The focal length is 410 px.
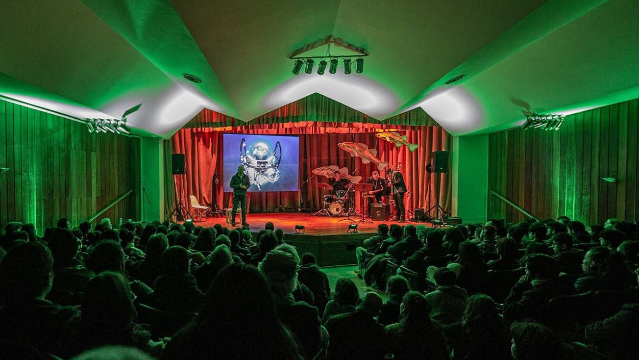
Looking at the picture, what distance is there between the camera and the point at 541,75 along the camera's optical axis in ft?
21.8

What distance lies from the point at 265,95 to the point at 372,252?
3944 millimetres

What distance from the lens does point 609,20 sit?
4842 millimetres

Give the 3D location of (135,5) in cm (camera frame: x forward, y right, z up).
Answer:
(363, -168, 158)

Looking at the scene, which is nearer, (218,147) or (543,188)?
(543,188)

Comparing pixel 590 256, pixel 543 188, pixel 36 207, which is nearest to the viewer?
pixel 590 256

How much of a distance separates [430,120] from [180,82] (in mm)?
6561

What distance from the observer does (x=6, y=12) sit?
3634 millimetres

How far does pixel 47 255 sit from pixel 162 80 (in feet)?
20.4

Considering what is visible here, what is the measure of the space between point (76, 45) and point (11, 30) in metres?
0.87

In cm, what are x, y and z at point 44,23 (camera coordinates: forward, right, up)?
(403, -280, 159)

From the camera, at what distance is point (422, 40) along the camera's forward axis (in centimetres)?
526

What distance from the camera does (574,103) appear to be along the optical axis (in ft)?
23.4

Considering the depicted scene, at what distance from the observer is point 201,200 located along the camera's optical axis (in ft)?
40.8

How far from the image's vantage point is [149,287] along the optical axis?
296 cm

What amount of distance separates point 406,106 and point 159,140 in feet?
21.0

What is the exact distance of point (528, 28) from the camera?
432 centimetres

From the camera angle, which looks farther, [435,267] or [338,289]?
[435,267]

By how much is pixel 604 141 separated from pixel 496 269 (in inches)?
235

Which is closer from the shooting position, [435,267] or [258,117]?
[435,267]

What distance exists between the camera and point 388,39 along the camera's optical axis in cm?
570

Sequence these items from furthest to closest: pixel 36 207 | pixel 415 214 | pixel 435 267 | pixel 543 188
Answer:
1. pixel 415 214
2. pixel 543 188
3. pixel 36 207
4. pixel 435 267

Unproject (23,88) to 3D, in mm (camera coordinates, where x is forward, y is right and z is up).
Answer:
(5442, -4067, 1262)
